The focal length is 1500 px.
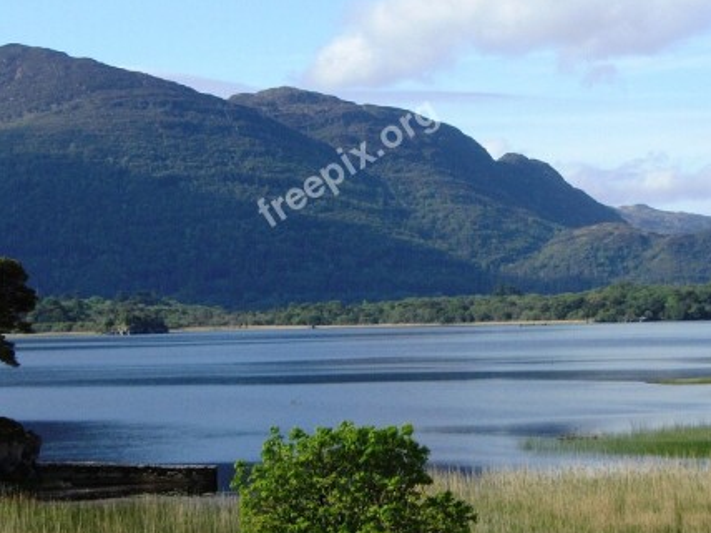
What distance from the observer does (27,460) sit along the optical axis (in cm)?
6001

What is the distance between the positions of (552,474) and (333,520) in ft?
94.7

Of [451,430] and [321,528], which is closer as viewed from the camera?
[321,528]

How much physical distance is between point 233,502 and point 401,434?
83.0ft

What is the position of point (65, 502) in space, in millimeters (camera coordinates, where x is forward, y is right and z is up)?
(50698, -9705, -7898)

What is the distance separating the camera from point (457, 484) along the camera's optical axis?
45.8m

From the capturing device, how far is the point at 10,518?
1664 inches

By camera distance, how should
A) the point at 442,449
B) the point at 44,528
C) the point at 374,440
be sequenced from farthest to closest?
1. the point at 442,449
2. the point at 44,528
3. the point at 374,440

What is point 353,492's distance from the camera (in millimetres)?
21950

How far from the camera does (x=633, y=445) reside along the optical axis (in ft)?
210

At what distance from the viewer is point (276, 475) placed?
2221 cm

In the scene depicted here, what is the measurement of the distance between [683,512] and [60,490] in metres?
25.4

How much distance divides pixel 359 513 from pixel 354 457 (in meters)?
0.83

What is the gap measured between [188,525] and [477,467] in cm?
1894

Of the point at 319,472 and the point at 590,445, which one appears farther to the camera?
the point at 590,445

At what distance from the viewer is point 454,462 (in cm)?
5984

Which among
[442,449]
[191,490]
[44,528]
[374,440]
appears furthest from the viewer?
[442,449]

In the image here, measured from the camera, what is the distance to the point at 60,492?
2186 inches

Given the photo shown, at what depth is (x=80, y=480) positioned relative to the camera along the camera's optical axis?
59.1 metres

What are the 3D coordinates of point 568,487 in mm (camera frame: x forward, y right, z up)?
(45761, 6520, -6744)

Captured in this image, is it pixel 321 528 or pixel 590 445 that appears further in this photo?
pixel 590 445

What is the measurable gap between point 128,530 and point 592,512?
12601 mm

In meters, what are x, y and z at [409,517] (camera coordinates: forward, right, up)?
(22.16, 0.80, -3.69)
